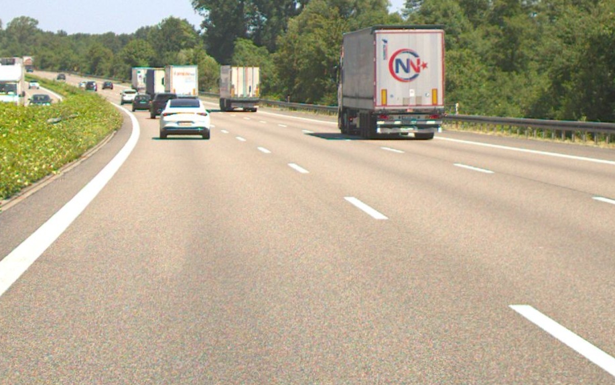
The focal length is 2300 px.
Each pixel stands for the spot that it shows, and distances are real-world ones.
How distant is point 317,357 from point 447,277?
20.2ft

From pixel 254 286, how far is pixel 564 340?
4.26 metres

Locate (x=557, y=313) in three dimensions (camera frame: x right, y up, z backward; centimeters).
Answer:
(178, -85, -1641)

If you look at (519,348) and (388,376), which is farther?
(519,348)

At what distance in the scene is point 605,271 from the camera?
20267mm

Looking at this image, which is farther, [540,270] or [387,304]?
[540,270]

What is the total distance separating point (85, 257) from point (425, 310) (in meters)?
5.82

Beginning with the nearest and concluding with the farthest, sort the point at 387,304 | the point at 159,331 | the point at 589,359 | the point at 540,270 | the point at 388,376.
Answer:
the point at 388,376
the point at 589,359
the point at 159,331
the point at 387,304
the point at 540,270

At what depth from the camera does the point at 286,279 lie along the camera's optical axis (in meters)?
19.2

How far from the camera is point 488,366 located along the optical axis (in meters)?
13.1

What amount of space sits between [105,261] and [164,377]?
832cm

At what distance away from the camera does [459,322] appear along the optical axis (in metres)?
15.6

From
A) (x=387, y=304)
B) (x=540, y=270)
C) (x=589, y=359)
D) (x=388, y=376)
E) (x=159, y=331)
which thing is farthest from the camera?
(x=540, y=270)

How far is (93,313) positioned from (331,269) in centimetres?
447

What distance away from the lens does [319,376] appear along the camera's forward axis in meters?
12.6

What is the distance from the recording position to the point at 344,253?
72.7ft

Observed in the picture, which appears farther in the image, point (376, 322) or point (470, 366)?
point (376, 322)

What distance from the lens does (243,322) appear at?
15521mm

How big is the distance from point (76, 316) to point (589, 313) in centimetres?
362

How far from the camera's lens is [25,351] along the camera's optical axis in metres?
13.6

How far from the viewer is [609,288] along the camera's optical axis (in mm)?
18433

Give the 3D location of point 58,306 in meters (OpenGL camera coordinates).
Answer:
(-1.79, -0.81, -16.53)

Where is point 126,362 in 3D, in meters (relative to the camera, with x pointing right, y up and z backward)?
(-1.04, -0.97, -13.26)
